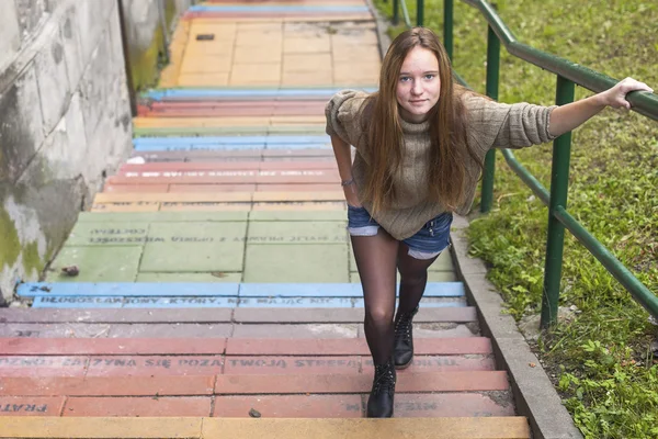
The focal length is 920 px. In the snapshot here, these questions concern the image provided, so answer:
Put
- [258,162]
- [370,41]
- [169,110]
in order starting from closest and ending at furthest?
[258,162], [169,110], [370,41]

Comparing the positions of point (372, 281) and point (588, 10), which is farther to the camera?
point (588, 10)

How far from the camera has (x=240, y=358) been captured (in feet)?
11.8

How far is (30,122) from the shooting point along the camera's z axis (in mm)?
4477

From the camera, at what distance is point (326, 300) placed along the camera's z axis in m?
4.34

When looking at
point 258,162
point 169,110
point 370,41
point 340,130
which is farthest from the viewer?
point 370,41

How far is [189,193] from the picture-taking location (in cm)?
568

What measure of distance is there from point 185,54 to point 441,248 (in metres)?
6.45

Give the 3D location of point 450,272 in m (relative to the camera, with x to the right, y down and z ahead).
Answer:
(0.62, 0.27, 4.71)

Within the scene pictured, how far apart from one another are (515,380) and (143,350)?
146 cm

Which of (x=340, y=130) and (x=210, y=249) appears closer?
(x=340, y=130)

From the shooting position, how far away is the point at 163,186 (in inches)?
231

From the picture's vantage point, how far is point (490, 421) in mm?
2949

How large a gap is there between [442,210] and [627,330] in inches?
33.1

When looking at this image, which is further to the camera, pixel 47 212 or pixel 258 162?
pixel 258 162

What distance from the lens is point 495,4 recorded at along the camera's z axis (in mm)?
8781

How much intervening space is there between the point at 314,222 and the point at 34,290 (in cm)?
162

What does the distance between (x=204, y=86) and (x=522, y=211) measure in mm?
4503

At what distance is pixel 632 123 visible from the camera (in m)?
5.13

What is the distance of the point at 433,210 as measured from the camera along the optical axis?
9.90 ft

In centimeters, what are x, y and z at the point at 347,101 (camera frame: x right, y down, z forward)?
(6, -38, 293)

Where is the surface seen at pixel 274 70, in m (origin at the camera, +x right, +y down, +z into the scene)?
(-0.52, -1.43, 8.80)

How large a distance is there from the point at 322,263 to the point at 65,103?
5.58 feet
